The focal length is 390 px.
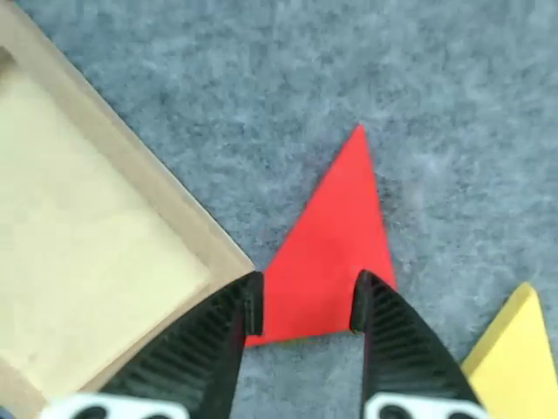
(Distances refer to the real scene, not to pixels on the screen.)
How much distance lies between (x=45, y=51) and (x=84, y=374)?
12.4 centimetres

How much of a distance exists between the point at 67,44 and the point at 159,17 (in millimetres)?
34

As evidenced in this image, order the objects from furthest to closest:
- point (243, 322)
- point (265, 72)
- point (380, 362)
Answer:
point (265, 72), point (243, 322), point (380, 362)

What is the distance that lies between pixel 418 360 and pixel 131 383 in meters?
0.061

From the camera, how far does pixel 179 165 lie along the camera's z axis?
0.457ft

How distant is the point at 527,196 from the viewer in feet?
0.427

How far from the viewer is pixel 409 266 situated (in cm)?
14.0

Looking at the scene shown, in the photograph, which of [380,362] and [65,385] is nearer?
[380,362]

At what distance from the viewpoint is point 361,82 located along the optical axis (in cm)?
12.7

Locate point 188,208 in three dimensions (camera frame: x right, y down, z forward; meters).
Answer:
(-0.034, -0.001, 0.134)

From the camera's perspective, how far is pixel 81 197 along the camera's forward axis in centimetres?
14.4

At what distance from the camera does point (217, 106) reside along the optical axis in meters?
0.133

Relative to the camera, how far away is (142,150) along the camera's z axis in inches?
5.39

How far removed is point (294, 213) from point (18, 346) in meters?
0.124

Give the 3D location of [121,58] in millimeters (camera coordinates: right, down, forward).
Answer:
(-56, -51, 132)

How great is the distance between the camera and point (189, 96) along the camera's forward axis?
0.437 feet

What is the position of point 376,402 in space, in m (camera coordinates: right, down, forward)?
(0.017, 0.037, 0.075)

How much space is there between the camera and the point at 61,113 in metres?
0.136

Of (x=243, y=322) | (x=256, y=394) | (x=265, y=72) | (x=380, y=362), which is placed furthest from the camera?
(x=256, y=394)

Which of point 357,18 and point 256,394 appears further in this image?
point 256,394

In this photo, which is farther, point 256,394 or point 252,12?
point 256,394

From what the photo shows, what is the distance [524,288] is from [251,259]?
0.313 ft

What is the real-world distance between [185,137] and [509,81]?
10.6 cm
